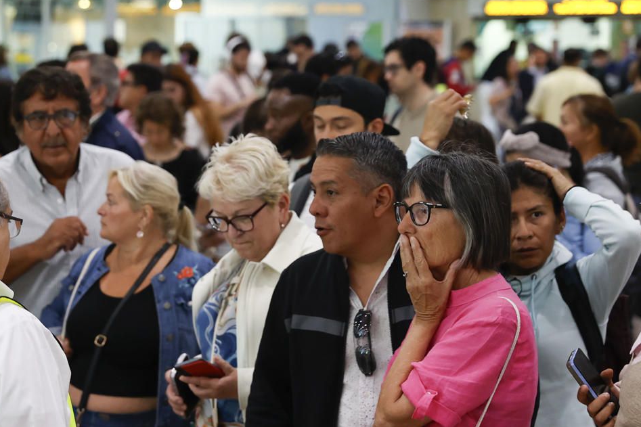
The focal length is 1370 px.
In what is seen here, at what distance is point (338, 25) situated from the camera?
49.7 ft

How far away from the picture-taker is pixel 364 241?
9.28 ft

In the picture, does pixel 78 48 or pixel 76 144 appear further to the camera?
pixel 78 48

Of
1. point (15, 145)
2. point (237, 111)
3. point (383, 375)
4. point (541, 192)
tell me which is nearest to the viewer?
point (383, 375)

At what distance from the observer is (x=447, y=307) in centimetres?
255

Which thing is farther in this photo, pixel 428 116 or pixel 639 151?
pixel 639 151

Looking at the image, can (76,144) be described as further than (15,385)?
Yes

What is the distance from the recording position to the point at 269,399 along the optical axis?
2892 mm

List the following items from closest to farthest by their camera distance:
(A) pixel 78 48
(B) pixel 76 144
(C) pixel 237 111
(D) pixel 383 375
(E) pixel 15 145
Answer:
1. (D) pixel 383 375
2. (B) pixel 76 144
3. (E) pixel 15 145
4. (A) pixel 78 48
5. (C) pixel 237 111

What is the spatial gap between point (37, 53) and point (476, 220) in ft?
40.1

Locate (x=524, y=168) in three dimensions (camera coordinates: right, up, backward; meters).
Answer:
(0.49, 0.11, -3.36)

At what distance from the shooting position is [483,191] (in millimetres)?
2564

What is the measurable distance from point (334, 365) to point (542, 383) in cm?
73

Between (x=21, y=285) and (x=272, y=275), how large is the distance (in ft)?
3.78

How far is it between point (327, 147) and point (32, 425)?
103 cm

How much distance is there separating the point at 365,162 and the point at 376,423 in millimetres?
620

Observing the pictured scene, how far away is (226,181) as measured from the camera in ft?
10.7

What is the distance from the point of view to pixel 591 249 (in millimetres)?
4010

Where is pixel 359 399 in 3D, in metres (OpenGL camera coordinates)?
(0.08, -0.37, -2.72)

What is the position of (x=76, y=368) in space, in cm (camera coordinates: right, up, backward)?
(-65, -42, -362)

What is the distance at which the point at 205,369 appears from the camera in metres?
3.11

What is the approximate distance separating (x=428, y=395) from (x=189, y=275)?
1.38 meters

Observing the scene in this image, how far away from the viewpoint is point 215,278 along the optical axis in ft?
11.1
